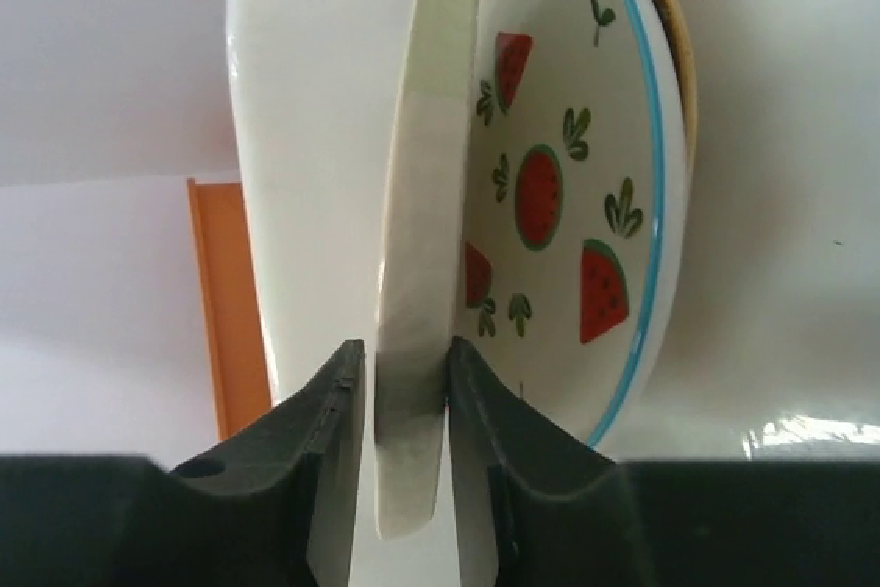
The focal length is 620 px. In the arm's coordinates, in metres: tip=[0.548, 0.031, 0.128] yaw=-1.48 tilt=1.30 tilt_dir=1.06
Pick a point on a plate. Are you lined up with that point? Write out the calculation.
Plate: at (423, 194)
Spot straight below the gripper: (750, 304)
Gap right in the picture: about 0.008 m (measured in the arm's xy plane; from this camera angle, the point appears left of the landing spot)
Gap up in the picture: about 0.039 m
Picture right, in the arm's axes = (cos(yaw), sin(yaw)) = (cos(-1.48), sin(-1.48)) = (0.091, -0.996)
Picture up, in the arm's axes = (-sin(yaw), cos(yaw)) = (0.996, 0.091)
Move = gap right * picture right + gap up * picture up = 0.008 * (0.091, -0.996) + 0.039 * (0.996, 0.091) = (0.040, -0.004) m
Target = tip + move = (0.548, 0.031) + (0.040, -0.004) = (0.588, 0.027) m
Length of the move = sqrt(0.040^2 + (-0.004)^2) = 0.040 m
Lined up (within 0.02 m)? 0.040 >= 0.02, so no
